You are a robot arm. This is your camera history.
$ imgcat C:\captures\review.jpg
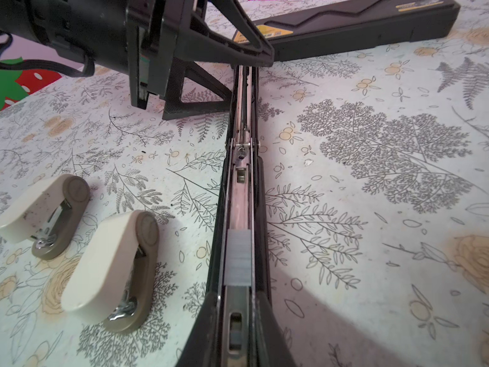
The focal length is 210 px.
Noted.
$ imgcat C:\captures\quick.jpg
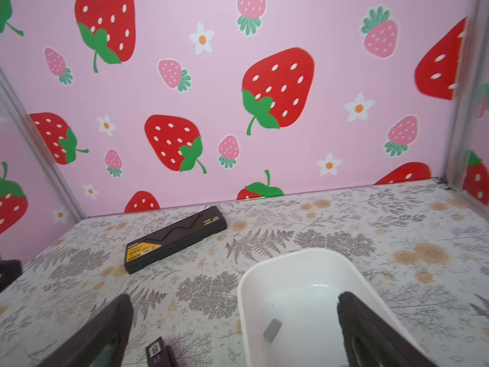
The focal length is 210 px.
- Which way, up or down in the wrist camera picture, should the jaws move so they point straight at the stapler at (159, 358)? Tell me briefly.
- Looks like down.
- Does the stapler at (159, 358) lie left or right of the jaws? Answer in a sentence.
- I'm going with left.
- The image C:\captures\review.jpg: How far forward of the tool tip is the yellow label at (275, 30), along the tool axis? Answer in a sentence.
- That'd be 27.2 cm.
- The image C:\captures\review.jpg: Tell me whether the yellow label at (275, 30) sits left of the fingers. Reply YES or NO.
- NO
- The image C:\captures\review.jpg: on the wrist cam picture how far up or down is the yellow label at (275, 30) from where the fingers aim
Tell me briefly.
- Roughly 13.0 cm up.
